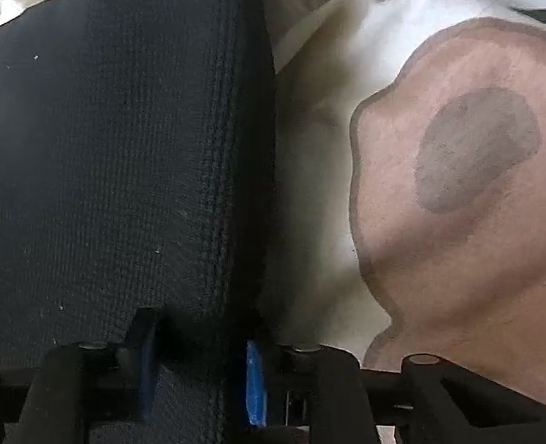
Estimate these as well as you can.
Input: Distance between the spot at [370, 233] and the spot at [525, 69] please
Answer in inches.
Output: about 2.2 inches
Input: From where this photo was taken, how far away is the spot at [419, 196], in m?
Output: about 0.127 meters
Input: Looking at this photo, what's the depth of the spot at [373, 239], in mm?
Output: about 136 millimeters
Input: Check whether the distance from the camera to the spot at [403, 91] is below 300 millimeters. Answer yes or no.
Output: yes
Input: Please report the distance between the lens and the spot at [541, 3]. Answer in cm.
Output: about 11.2 centimeters
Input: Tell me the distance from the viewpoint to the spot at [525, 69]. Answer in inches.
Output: about 4.1 inches
